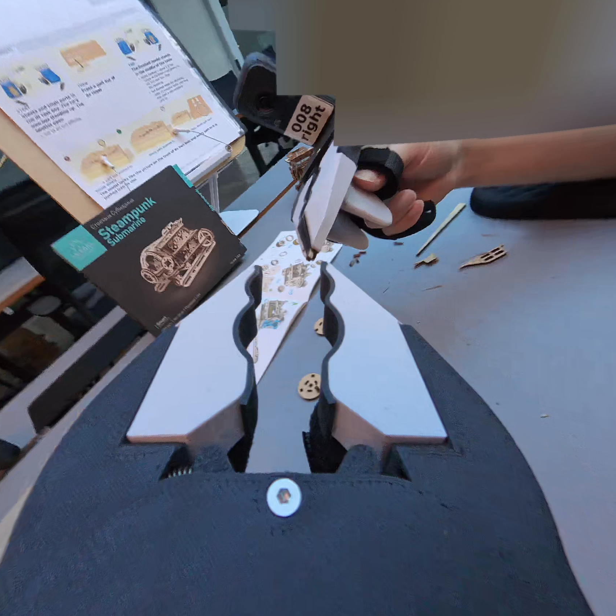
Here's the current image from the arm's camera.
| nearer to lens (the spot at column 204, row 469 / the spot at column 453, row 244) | spot at column 204, row 469 |
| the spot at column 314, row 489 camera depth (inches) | 2.1 |
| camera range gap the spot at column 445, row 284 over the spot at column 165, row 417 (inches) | 9.2 |
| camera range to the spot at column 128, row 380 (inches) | 3.0 |
